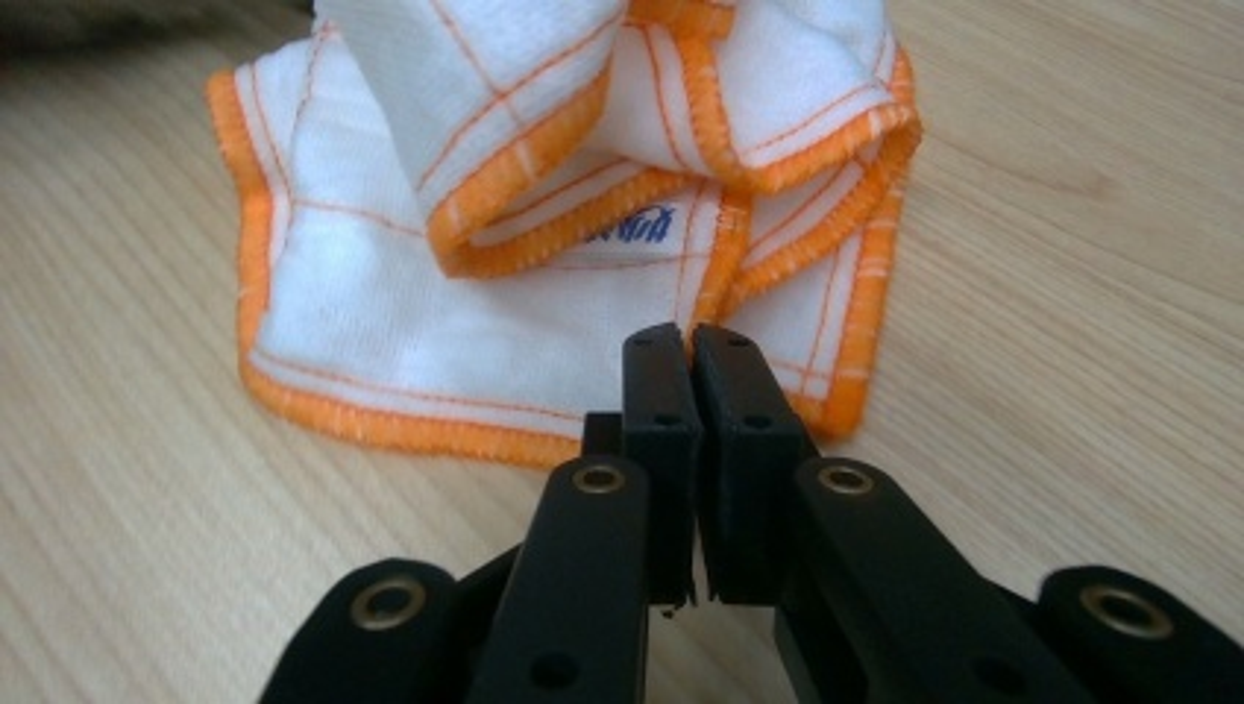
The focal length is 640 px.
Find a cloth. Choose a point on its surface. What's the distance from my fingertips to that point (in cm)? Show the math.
Where the fingertips would meet: pixel (670, 400), depth ≈ 11.2 cm
Cloth: pixel (459, 168), depth ≈ 9.8 cm
Forward = object depth − fingertip depth = 9.8 − 11.2 = -1.4 cm
Right of the fingertips ≈ -3.4 cm
Down from the fingertips ≈ -3.7 cm
Total distance = √(forward² + right² + down²) = √((-1.4)² + (-3.4)² + (-3.7)²) = 5.2 cm
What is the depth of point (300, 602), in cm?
11.0
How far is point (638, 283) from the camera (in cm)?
12.4
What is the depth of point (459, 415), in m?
0.122
